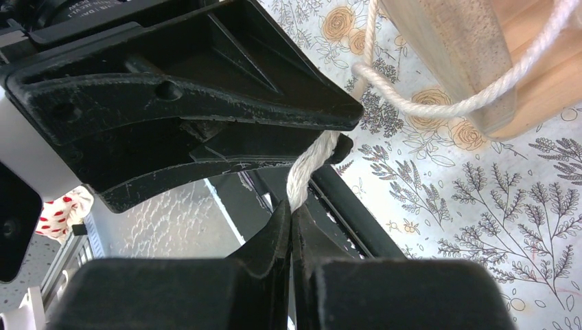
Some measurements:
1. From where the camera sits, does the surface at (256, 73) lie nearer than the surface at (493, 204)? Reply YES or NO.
YES
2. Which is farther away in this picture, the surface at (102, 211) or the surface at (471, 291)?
The surface at (102, 211)
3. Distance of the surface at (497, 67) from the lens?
102 millimetres
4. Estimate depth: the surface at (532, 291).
224 millimetres
